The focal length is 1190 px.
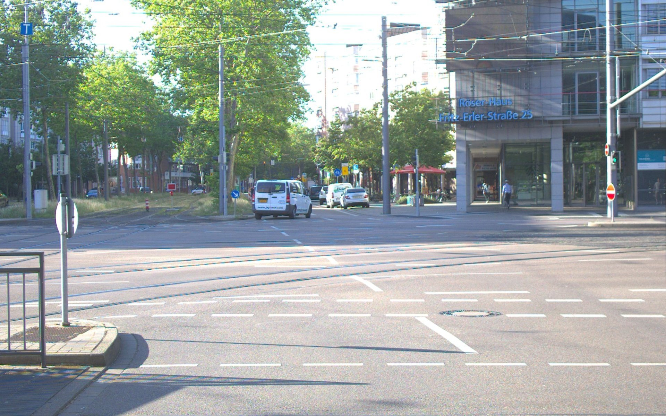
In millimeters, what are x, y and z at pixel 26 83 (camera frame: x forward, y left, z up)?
(70208, 17950, 7044)

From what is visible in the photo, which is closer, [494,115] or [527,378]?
[527,378]

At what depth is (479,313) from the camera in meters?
14.6

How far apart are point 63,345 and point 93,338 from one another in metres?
0.46

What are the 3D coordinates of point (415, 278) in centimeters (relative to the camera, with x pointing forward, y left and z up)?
(1978, -141, -124)

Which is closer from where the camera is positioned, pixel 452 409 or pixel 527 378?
pixel 452 409

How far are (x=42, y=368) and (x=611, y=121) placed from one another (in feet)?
181

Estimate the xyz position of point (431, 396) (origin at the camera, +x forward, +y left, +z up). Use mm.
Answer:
(8821, -749, -1418)

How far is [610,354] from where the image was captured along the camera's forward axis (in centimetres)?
1115

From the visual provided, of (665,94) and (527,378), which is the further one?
(665,94)

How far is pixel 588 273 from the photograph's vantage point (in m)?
20.4

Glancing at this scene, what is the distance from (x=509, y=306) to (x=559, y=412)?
24.0ft

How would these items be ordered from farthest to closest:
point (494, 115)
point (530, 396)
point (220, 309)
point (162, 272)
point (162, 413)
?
point (494, 115) > point (162, 272) > point (220, 309) > point (530, 396) > point (162, 413)

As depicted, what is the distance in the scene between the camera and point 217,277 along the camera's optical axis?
832 inches

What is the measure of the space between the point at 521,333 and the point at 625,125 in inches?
1866

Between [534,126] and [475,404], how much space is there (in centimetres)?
5598

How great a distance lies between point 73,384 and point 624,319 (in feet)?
23.6

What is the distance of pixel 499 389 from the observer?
9.21 metres

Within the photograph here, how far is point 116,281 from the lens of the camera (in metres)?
19.9

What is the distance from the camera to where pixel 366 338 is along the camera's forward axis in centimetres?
1205

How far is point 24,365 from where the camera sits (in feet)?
33.1

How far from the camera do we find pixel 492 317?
1410 centimetres

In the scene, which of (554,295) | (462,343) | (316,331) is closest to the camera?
(462,343)
